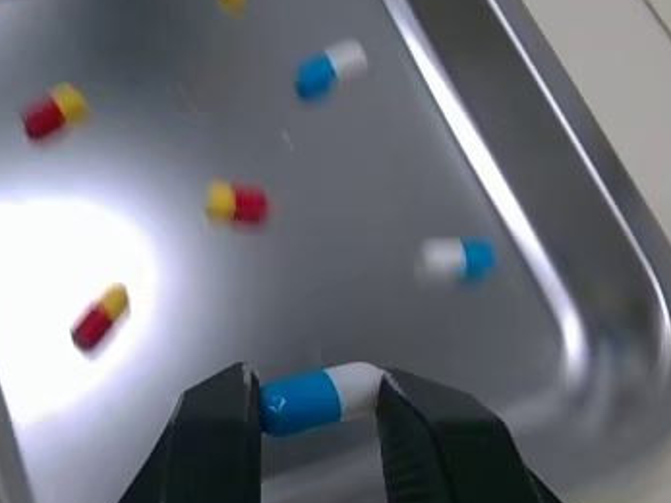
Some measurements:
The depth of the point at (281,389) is 9.7 cm.
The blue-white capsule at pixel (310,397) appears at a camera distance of 9.6 cm.
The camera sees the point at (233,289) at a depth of 21.3 cm.
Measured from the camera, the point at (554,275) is 23.9 cm away.
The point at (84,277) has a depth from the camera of 20.2 cm.
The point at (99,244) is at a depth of 20.8 cm.
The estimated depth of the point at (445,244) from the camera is 24.0 cm.
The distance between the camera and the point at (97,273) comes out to 20.4 cm.
